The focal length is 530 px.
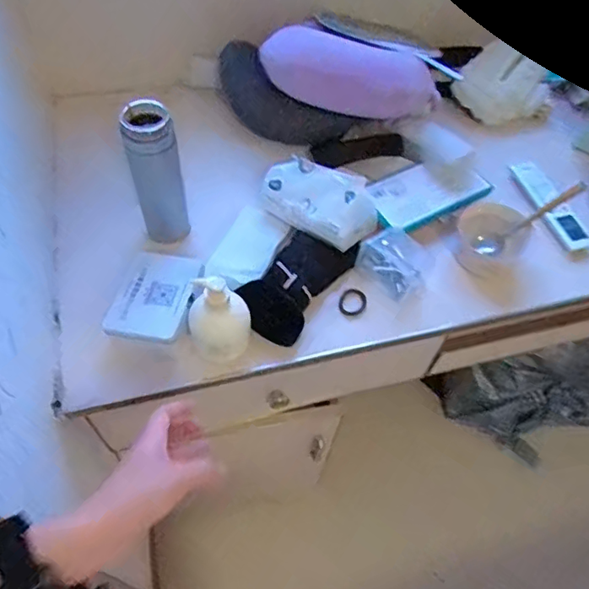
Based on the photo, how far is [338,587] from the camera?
143.5 cm

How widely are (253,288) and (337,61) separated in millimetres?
434

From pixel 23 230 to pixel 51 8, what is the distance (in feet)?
1.585

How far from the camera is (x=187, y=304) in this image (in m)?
0.671

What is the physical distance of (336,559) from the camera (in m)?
1.461

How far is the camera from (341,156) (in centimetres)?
94.1

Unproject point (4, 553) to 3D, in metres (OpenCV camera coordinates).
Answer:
(-0.178, 0.159, 0.323)

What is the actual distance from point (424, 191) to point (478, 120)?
300 mm

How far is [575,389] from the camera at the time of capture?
1.355 m

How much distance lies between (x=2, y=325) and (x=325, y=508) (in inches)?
47.01

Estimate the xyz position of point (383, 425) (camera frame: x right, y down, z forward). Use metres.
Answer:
(0.257, 0.378, 1.519)

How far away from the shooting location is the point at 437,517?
144.0 centimetres

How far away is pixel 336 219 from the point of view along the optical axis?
0.758 meters

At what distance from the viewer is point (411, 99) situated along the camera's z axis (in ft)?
2.942

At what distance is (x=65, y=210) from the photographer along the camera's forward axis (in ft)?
2.397

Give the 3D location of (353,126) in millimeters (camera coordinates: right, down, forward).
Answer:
(103, -293, 920)

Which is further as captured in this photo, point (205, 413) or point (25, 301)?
point (205, 413)

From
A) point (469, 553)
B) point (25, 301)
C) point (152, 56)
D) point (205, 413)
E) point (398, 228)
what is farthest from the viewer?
point (469, 553)

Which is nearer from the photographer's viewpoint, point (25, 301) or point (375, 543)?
point (25, 301)

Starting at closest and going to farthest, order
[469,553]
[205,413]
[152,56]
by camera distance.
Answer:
[205,413] < [152,56] < [469,553]

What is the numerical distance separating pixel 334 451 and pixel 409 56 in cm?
108.2

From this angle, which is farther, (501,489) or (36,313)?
(501,489)

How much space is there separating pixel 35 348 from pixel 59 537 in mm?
332
